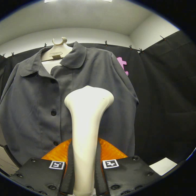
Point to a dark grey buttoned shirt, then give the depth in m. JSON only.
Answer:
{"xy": [36, 109], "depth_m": 0.205}

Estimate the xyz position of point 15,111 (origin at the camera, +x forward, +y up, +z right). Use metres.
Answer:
(0.188, -0.046, -0.259)

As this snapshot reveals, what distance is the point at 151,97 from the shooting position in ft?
3.070

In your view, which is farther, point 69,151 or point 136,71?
point 136,71

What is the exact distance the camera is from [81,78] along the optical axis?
0.799 feet

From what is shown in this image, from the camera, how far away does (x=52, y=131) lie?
7.72 inches

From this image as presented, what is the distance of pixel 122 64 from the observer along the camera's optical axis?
96.5 cm

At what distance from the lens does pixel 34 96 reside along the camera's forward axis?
21.1cm

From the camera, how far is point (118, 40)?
1.621 m

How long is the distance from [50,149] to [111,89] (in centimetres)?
26.6

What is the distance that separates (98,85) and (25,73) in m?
0.246

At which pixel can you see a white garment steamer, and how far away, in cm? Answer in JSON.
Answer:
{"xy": [86, 122], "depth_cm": 12.4}

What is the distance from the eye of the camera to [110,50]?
983mm

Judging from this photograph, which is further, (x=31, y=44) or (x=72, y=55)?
(x=31, y=44)

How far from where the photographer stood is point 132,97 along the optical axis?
213 mm

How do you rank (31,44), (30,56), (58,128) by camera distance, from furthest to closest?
(31,44) → (30,56) → (58,128)

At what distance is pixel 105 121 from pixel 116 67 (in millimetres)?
181

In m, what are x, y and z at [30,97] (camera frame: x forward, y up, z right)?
(0.208, 0.005, -0.198)

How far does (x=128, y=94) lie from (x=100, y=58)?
166 mm

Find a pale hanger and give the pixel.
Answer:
(57, 51)
